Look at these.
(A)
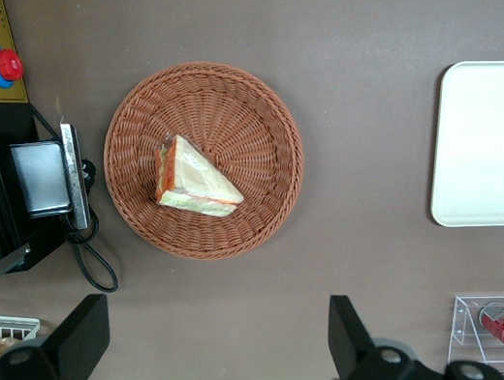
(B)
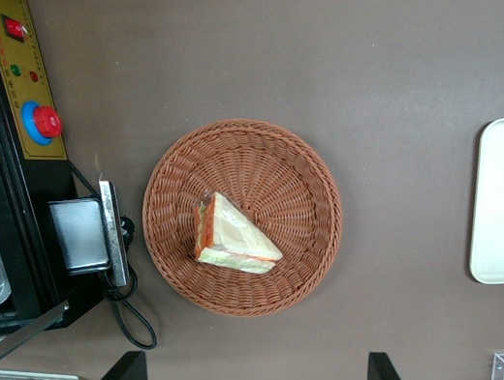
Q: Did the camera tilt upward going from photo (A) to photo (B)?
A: Yes.
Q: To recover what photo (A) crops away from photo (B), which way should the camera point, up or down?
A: Up.
